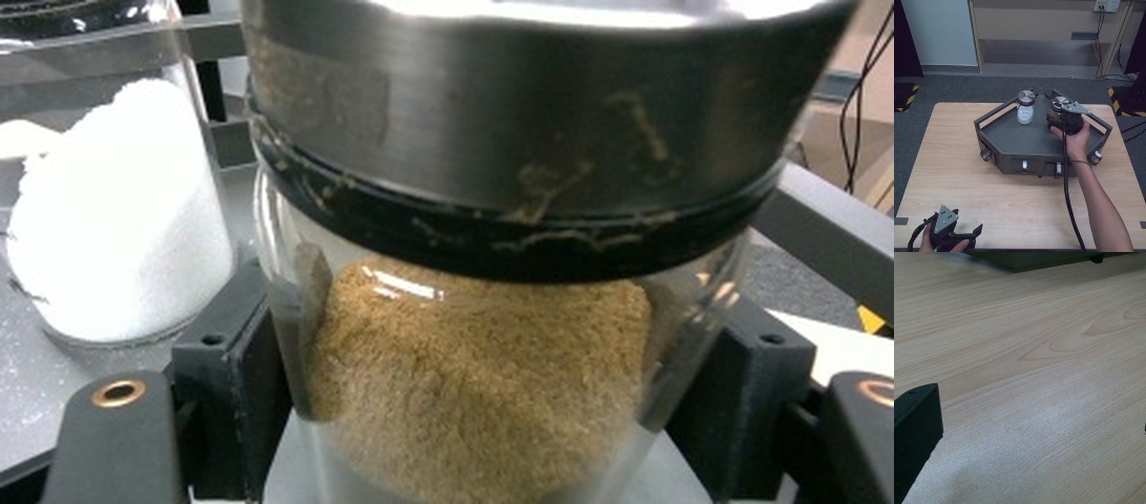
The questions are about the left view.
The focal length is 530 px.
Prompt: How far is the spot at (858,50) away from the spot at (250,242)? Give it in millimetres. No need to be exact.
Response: The direct distance between the spot at (858,50) and the spot at (250,242) works out to 1547 millimetres.

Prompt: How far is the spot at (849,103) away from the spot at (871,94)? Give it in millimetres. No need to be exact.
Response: The direct distance between the spot at (849,103) and the spot at (871,94) works out to 44 millimetres.

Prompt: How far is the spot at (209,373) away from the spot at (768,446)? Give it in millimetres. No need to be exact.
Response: The direct distance between the spot at (209,373) and the spot at (768,446) works out to 84 millimetres.

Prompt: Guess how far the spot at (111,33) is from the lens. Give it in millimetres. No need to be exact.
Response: The estimated depth of the spot at (111,33) from the camera is 124 millimetres.

